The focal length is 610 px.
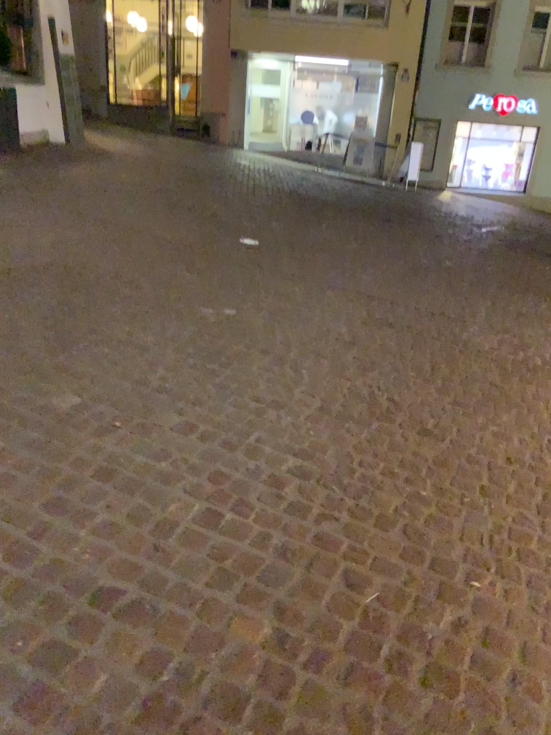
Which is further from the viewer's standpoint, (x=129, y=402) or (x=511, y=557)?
(x=129, y=402)

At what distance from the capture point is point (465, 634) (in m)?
1.66

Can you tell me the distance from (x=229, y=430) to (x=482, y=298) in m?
3.20

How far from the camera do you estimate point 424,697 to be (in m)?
1.46

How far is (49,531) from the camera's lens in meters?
1.84

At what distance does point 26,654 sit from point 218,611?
0.48 meters

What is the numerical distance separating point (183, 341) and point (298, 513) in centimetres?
150

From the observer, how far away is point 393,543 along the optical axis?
1.98 m

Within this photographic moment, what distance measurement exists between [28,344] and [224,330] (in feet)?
3.51

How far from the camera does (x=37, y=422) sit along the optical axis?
94.1 inches

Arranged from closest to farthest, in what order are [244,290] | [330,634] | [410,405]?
1. [330,634]
2. [410,405]
3. [244,290]

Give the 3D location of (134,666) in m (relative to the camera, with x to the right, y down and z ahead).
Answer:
(-0.33, 0.73, 1.46)

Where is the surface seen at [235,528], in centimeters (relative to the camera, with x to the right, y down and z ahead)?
(-13, 54, 195)

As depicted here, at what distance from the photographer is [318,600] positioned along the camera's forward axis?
1.71 m

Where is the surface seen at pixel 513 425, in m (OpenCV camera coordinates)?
(1.15, 0.31, 2.92)

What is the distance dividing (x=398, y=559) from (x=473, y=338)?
8.08 feet

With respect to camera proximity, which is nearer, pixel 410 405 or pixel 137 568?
pixel 137 568

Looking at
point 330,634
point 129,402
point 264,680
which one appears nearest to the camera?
point 264,680

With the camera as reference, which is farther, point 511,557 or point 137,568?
point 511,557

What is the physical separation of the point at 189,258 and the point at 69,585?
141 inches

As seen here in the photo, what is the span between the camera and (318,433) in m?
2.58

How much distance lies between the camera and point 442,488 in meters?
2.34

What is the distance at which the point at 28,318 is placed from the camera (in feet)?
11.0
